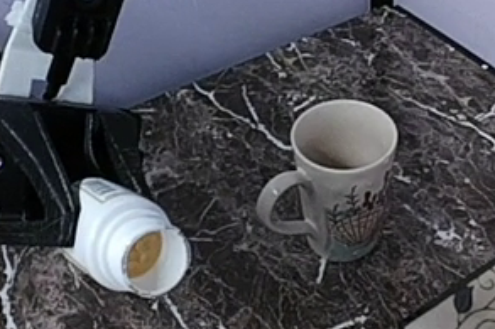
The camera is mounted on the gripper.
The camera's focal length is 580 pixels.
Operator: Which image direction, left or right, takes a centred tool toward the mug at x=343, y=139?
Robot: Right.
Operator: Would choosing the mug be an error if the request was for whichever of the mug and the white bottle at x=129, y=248 is further left in the image?
Robot: Yes.
Operator: Where, left or right, would the white bottle at x=129, y=248 be in a top-bottom flipped copy of the picture?
Robot: Left.
Operator: With y measured upward from the image's bottom edge, is the y of the white bottle at x=129, y=248 less than the y of the mug?
Robot: Yes.
Operator: If the camera fired its flash, would the mug catch less of that light than the white bottle at x=129, y=248?
Robot: Yes.
